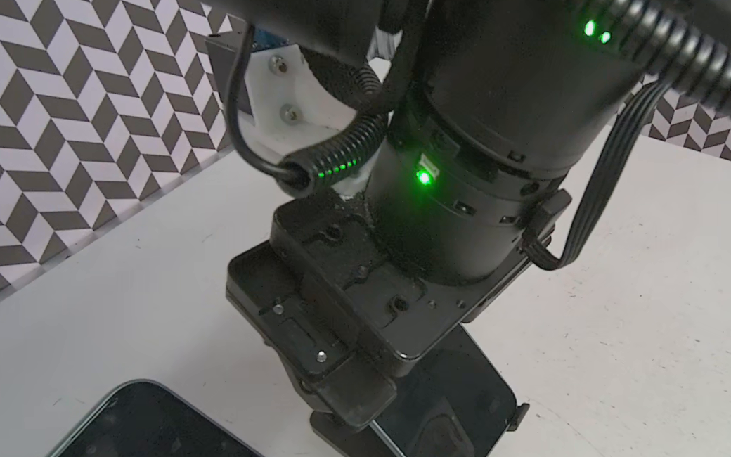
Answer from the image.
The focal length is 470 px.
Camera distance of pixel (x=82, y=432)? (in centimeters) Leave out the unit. 19.0
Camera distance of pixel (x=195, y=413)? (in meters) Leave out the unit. 0.209
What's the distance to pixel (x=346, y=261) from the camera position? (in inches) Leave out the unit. 6.4
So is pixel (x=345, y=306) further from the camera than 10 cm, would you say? yes
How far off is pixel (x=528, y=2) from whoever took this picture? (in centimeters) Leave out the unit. 9.2
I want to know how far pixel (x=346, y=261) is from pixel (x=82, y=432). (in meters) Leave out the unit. 0.108
